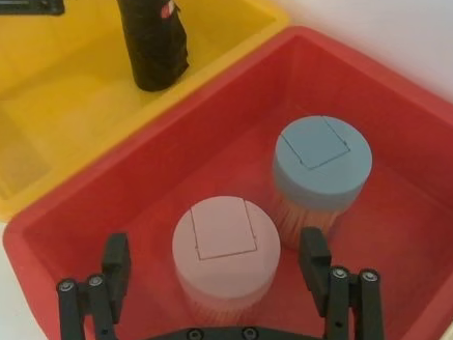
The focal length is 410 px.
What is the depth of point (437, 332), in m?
0.179
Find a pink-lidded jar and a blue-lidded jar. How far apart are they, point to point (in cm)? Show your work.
Pink-lidded jar: at (227, 230), depth ≈ 19.4 cm
Blue-lidded jar: at (322, 161), depth ≈ 20.7 cm
Difference across the image ≈ 5.9 cm
Depth difference = 20.7 − 19.4 = 1.3 cm
Total distance = √(difference across the image² + depth difference²) = √(5.9² + 1.3²) = 6.0 cm
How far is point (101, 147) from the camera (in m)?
0.242
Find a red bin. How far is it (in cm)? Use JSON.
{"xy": [445, 182], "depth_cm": 26.4}
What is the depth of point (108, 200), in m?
0.251
